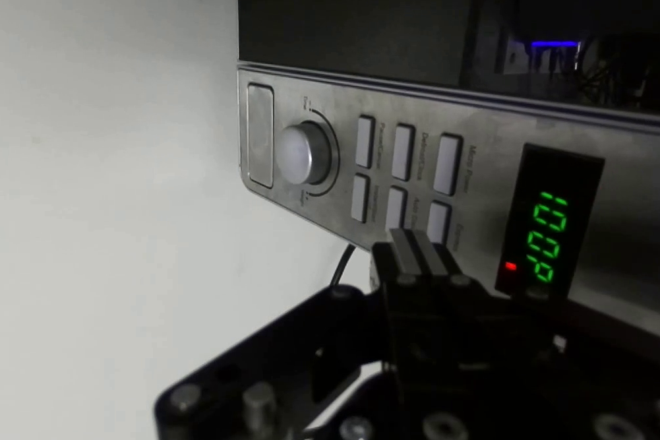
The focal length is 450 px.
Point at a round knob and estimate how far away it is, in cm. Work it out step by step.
Location: (302, 154)
Opposite edges: (299, 124), (309, 184)
Span in the image = √((309 − 299)² + (184 − 124)²) = 61 px
Actual span ≈ 3.0 cm
Depth = focal length × actual span / span in the image = 450 × 3.0 / 61 = 22.1 cm
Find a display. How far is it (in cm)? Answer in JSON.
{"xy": [550, 225], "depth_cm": 14.8}
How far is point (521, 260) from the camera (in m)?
0.157
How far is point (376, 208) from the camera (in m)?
0.205
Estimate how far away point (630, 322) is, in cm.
13.5
